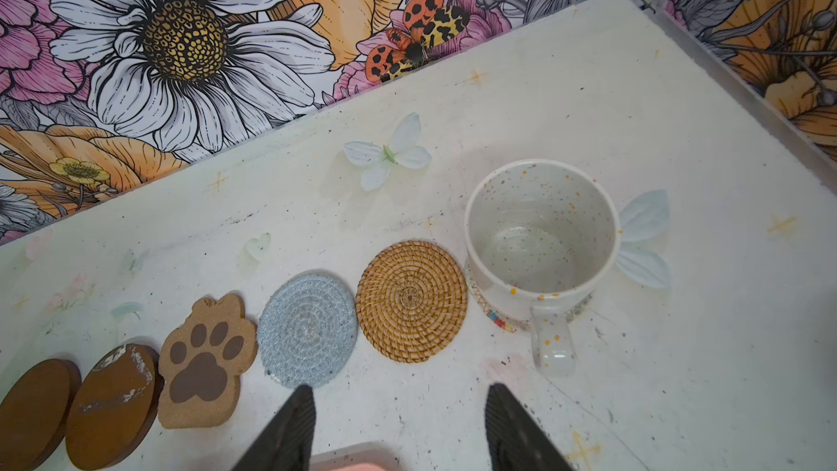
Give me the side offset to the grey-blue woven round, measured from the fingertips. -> left: 9.1 centimetres
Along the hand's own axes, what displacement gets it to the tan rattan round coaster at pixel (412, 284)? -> right: 1.0 centimetres / down: 9.5 centimetres / forward: 17.8 centimetres
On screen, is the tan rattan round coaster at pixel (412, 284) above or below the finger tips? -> above
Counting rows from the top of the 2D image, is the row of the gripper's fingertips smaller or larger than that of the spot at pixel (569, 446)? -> smaller
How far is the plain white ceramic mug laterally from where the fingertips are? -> right: 12.0 centimetres
